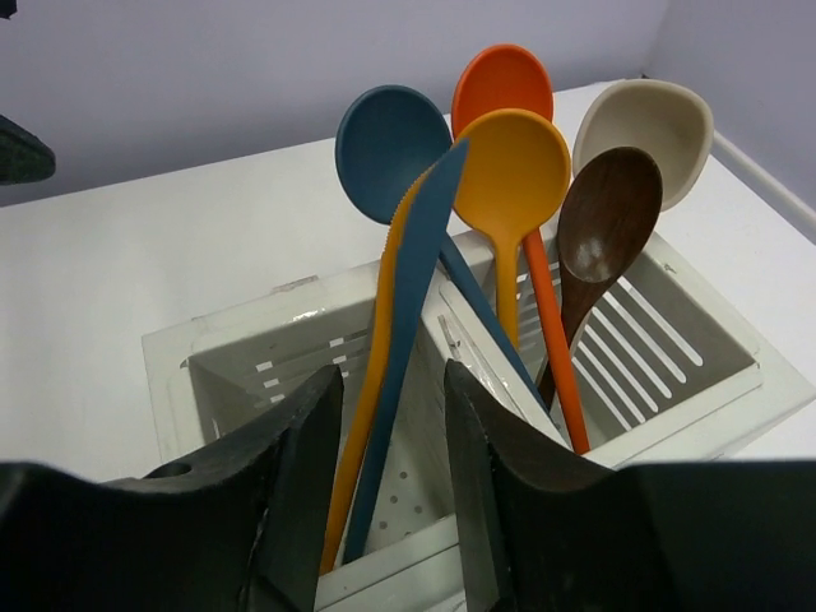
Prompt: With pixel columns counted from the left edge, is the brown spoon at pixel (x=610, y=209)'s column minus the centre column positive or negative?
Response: positive

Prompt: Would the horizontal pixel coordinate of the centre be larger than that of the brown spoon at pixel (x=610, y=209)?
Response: no

